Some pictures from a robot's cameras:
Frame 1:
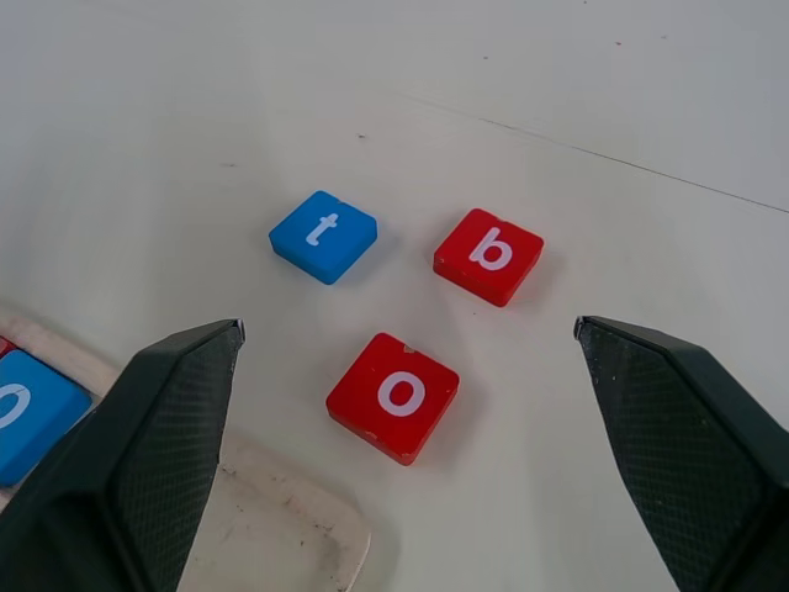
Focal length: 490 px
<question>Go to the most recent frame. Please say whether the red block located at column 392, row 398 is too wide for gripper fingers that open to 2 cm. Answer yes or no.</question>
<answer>Yes</answer>
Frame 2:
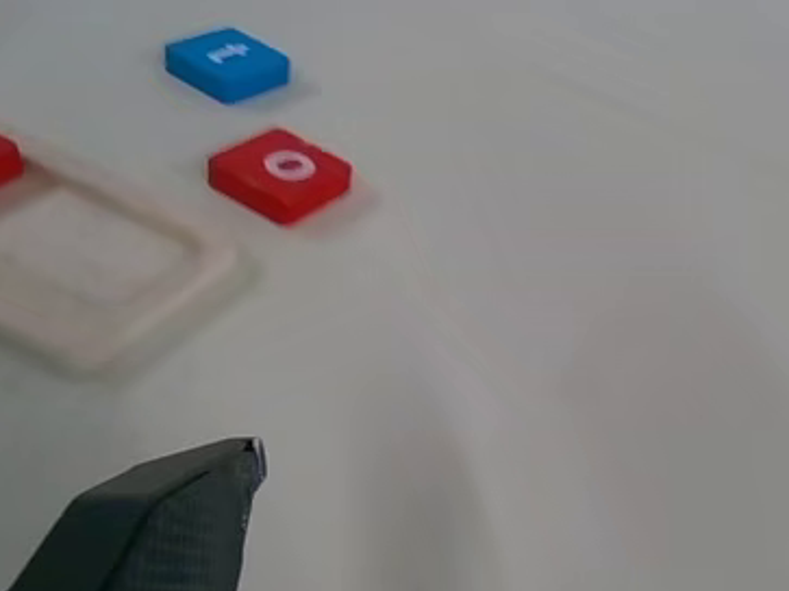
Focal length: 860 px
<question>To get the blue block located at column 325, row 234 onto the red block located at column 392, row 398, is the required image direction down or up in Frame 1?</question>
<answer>Down</answer>
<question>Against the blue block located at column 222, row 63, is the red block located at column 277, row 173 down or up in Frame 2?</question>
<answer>Down</answer>
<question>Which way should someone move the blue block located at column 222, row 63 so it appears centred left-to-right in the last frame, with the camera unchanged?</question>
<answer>Right</answer>
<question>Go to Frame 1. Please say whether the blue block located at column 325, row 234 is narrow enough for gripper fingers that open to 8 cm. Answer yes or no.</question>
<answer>Yes</answer>
